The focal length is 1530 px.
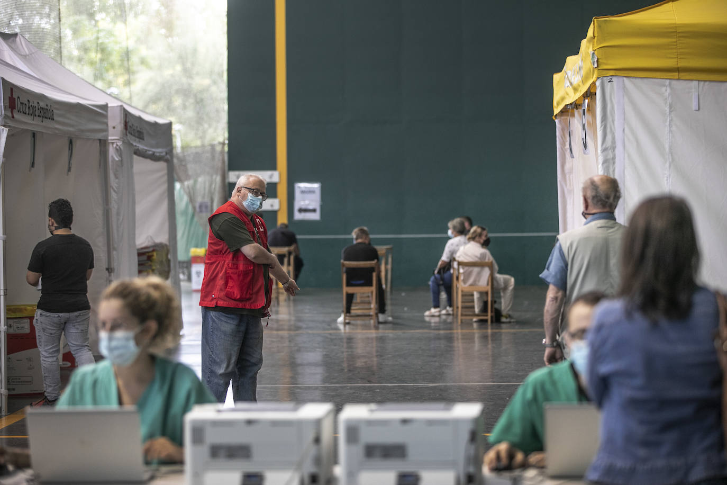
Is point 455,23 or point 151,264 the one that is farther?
point 455,23

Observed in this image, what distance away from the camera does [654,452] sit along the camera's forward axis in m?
3.32

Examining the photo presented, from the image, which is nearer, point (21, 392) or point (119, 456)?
point (119, 456)

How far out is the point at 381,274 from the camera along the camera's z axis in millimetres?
26937

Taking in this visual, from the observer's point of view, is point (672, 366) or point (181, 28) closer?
point (672, 366)

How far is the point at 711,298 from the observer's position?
341 centimetres

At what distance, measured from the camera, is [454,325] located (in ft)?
65.6

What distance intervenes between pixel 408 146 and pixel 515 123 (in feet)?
7.44

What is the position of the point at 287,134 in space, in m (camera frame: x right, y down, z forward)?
(-1.61, -2.27, 32.25)

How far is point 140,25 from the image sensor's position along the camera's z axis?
33437 mm

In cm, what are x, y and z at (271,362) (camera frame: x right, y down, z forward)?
(-91, 119, 1521)

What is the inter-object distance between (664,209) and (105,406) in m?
2.07

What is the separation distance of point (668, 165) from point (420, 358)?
6716 millimetres

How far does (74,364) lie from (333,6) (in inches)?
757

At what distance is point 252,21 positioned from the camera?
32.2 meters

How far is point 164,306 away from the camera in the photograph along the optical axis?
4.77 meters

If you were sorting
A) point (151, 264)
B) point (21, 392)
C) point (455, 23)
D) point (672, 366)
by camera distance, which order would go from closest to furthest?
point (672, 366), point (21, 392), point (151, 264), point (455, 23)

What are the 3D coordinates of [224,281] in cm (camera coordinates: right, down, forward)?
(-80, 22, 875)

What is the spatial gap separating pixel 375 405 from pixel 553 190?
91.6 ft

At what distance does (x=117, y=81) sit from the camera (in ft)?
110

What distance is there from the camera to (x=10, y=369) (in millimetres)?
12234

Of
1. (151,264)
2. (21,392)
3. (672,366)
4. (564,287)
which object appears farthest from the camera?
(151,264)

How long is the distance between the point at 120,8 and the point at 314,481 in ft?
59.9
